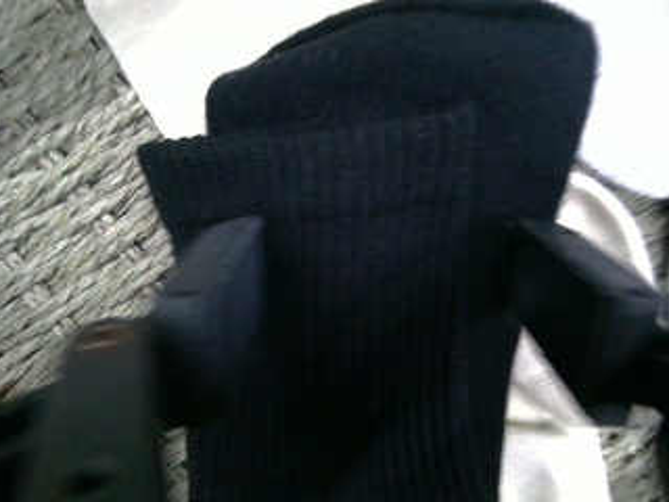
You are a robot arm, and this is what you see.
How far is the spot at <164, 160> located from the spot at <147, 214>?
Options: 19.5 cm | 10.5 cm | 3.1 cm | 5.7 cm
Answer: 3.1 cm
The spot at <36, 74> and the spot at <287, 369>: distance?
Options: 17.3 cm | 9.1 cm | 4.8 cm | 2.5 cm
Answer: 9.1 cm
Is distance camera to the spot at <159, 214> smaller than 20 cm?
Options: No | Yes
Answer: Yes
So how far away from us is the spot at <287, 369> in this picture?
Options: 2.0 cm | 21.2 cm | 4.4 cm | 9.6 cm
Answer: 9.6 cm
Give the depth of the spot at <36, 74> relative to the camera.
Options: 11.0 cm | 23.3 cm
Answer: 11.0 cm
